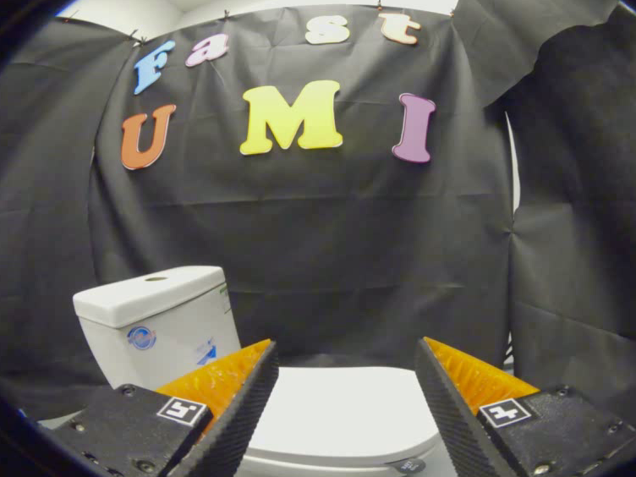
Which is nearer in depth, the point at (x=372, y=328) or the toilet tank located at (x=160, y=322)?
The toilet tank located at (x=160, y=322) is closer to the camera.
What's the as-the-crow-flies distance from the toilet tank located at (x=160, y=322) to the black cloth wall located at (x=354, y=268)? In cm, please.
The distance is about 79.7 centimeters.
depth of the point at (x=488, y=286)
In cm, please.
About 87.6 centimeters.
Which one is deeper in the image, the black cloth wall located at (x=354, y=268) or the point at (x=493, y=150)?
I think the black cloth wall located at (x=354, y=268).
Estimate how far the point at (x=185, y=68) lies from the point at (x=291, y=273) in the physical scene. In cm, please.
It comes to 125.5 centimeters.
Could you estimate how far the point at (x=185, y=68) is from the camera? In cm, please.
94.8 centimeters, roughly.
What's the 3D distance the point at (x=488, y=286) to the point at (x=298, y=300)? In cm, please.
Around 76.3 centimeters, point to point.
